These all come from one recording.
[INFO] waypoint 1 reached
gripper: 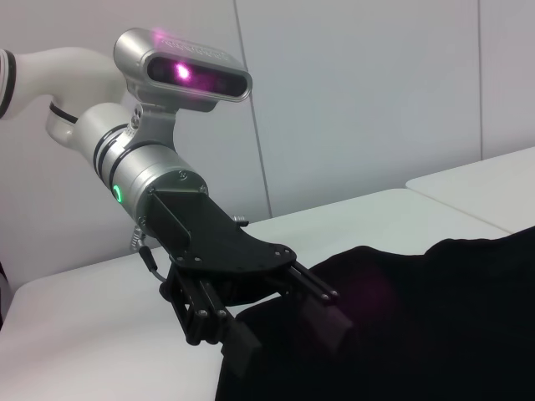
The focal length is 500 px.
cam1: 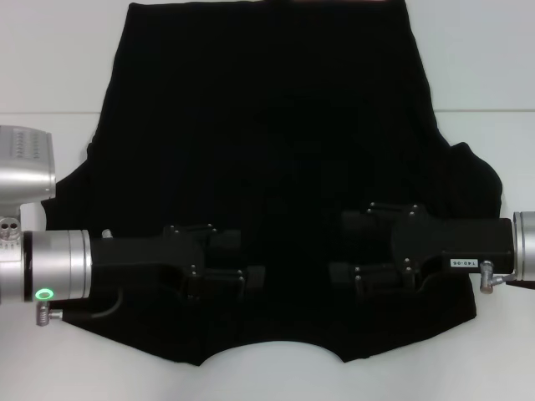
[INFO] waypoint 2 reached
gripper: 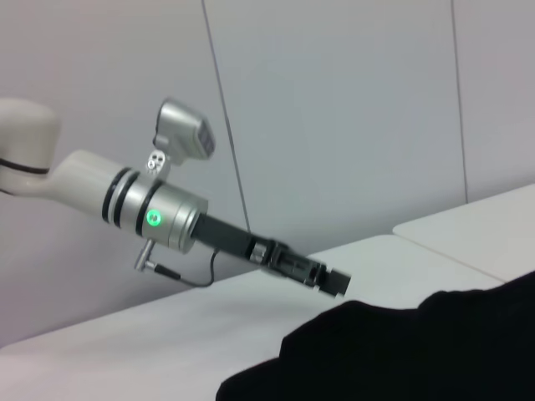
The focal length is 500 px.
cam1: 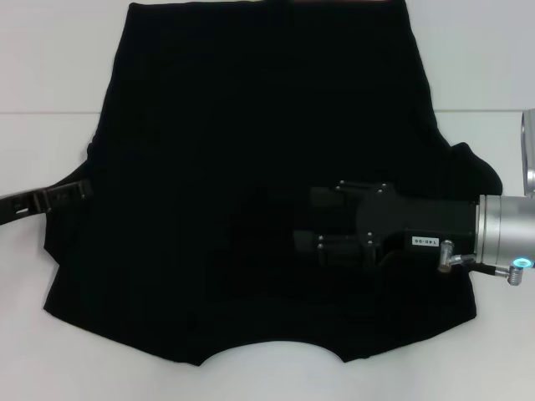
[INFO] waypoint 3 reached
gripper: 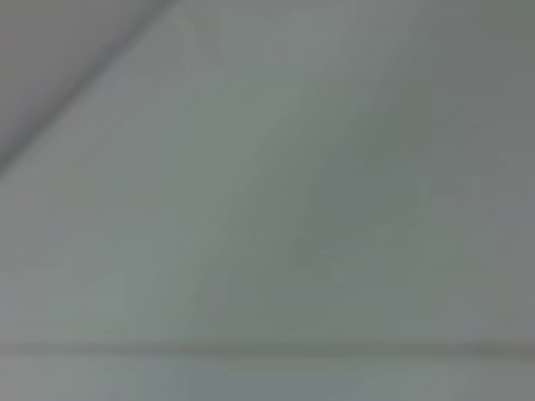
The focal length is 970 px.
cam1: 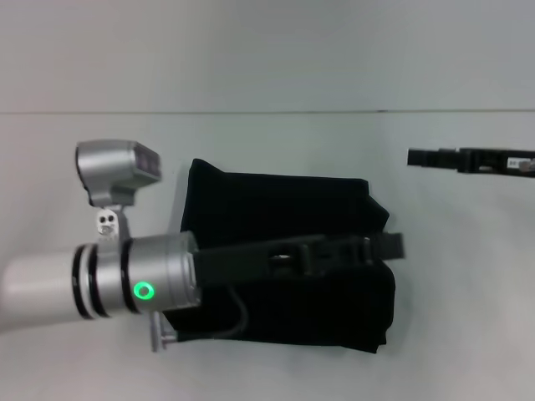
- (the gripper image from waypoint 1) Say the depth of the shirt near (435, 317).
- 46.1 centimetres.
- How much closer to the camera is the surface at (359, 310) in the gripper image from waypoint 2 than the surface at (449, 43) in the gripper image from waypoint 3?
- 14.9 centimetres.
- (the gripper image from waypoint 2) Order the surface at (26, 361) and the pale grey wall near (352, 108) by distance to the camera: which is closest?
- The surface at (26, 361).
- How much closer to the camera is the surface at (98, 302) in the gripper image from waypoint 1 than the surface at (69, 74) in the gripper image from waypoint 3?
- 44.1 centimetres.
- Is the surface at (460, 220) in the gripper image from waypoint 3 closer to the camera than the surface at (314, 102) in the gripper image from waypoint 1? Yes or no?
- Yes.
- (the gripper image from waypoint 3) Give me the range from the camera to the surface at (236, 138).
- 74.9 centimetres.
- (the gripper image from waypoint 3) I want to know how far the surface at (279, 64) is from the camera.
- 83.1 centimetres.
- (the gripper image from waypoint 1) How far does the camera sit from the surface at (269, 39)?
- 76.7 centimetres.
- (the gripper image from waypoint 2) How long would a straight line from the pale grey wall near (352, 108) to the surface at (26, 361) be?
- 58.1 centimetres.
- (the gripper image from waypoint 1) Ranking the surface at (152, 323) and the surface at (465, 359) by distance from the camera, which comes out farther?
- The surface at (152, 323).
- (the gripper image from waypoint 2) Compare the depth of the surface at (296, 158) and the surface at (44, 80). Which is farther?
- The surface at (296, 158).
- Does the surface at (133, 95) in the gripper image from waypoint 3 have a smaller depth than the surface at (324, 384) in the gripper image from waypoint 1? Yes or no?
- No.
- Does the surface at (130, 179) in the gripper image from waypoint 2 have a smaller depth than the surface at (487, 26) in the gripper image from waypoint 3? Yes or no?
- Yes.
